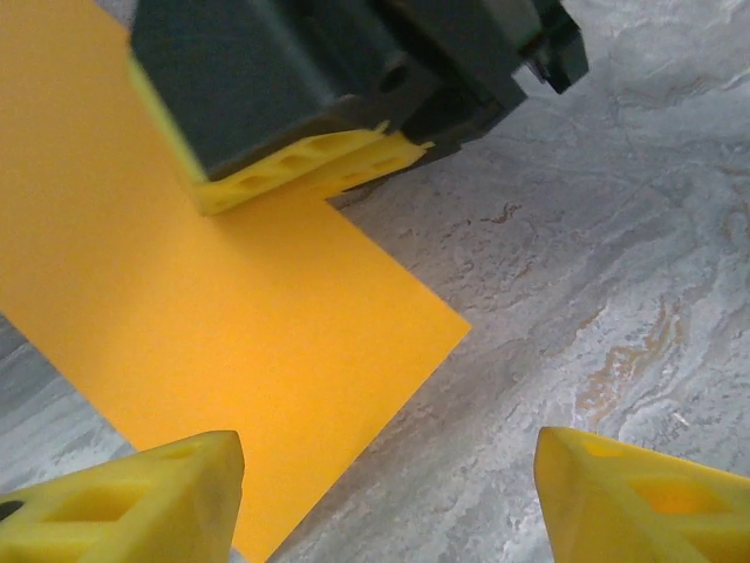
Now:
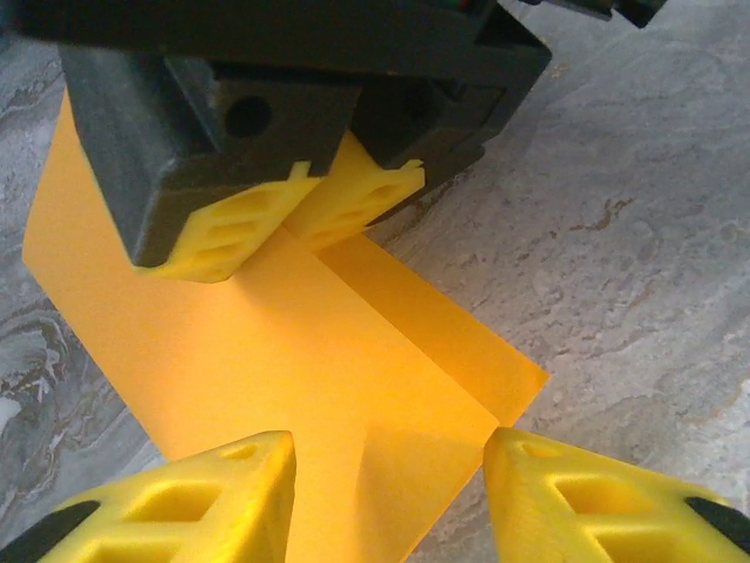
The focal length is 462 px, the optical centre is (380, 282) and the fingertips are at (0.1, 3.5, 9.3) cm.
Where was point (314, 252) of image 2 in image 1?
[303, 204]
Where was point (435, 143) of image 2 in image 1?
[455, 133]
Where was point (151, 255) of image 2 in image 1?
[231, 168]
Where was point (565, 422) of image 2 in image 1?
[470, 356]
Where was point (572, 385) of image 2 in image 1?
[476, 330]
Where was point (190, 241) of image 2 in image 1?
[263, 164]
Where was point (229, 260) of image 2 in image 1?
[244, 194]
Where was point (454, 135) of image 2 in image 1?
[468, 128]
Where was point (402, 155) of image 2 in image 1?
[434, 135]
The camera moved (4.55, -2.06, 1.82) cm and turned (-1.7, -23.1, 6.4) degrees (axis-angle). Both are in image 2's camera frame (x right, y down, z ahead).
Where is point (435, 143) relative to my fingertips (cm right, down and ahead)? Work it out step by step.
Same point in image 1: (455, 133)
Lens distortion: small
Corrected for the turn = (455, 133) rotated by (1.7, 23.1, -6.4) degrees = (651, 72)
Disparity in x = 651 - 435 = 216 px
Pixels from centre = 651 - 380 = 271 px
Depth = (focal length * move right - pixels from centre * move ahead) / disparity = (462 * 4.55 - 271 * 1.82) / 216 = (2102.1 - 493.22) / 216 = 1608.88 / 216 = 7.4 cm
Right of the camera = (x - centre x) * depth / focal length = (435 - 380) * 7.4 / 462 = 0.9 cm
Down from the camera = (y - centre y) * depth / focal length = (143 - 282) * 7.4 / 462 = -2.2 cm
From the fingertips = (right, down, depth) - fingertips = (0.9, -2.2, 7.4) - (0.1, 3.5, 9.3) = (0.8, -5.7, -1.9) cm
Between the fingers? no
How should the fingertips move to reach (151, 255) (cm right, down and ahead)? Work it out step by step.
Same point in image 1: (231, 168)
Lens distortion: small
Corrected for the turn = (231, 168) rotated by (1.7, 23.1, -6.4) degrees = (410, 166)
Disparity in x = 410 - 151 = 259 px
Pixels from centre = 410 - 380 = 30 px
Depth = (focal length * move right - pixels from centre * move ahead) / disparity = (462 * 4.55 - 30 * 1.82) / 259 = (2102.1 - 54.6) / 259 = 2047.5 / 259 = 7.9 cm
Right of the camera = (x - centre x) * depth / focal length = (151 - 380) * 7.9 / 462 = -3.9 cm
Down from the camera = (y - centre y) * depth / focal length = (255 - 282) * 7.9 / 462 = -0.5 cm
From the fingertips = (right, down, depth) - fingertips = (-3.9, -0.5, 7.9) - (0.1, 3.5, 9.3) = (-4.0, -4.0, -1.4) cm
Between the fingers? no
